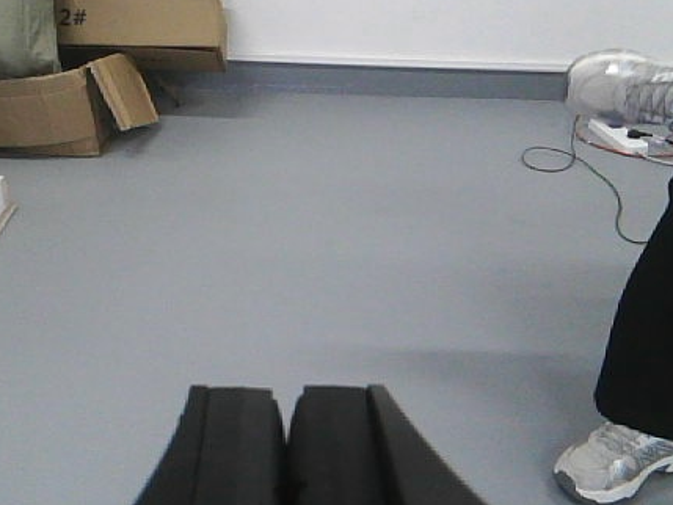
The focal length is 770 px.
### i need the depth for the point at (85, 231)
Approx. 1.84 metres

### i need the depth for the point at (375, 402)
Approx. 0.13 metres

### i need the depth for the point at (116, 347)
Approx. 1.49 metres

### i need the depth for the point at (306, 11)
Approx. 2.50 metres

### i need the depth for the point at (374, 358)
Approx. 1.50 metres

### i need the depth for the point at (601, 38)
Approx. 2.54 metres

